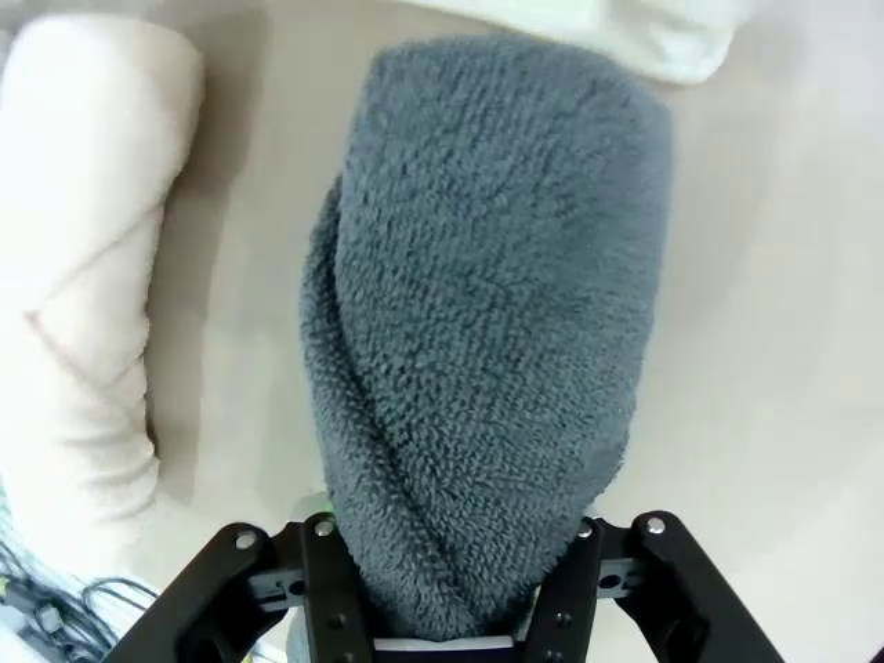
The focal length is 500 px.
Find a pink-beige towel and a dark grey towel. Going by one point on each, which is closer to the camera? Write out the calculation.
Pink-beige towel: at (90, 275), depth: about 12.9 cm
Dark grey towel: at (484, 319), depth: about 9.3 cm
Compare the depths: 9.3 < 12.9
Answer: dark grey towel
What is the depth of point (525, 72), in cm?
8.9
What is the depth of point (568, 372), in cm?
9.5
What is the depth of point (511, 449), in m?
0.10
